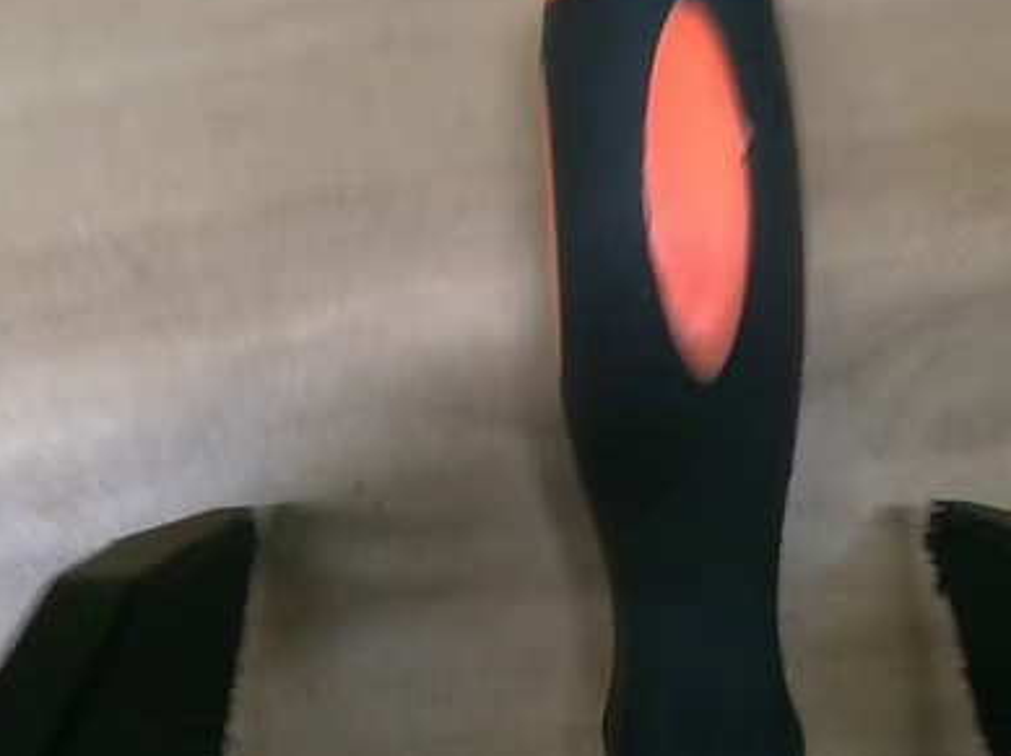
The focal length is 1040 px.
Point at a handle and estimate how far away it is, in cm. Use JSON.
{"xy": [684, 336], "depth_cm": 9.2}
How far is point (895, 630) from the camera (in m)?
0.111
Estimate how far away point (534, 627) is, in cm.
11.0
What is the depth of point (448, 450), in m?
0.110
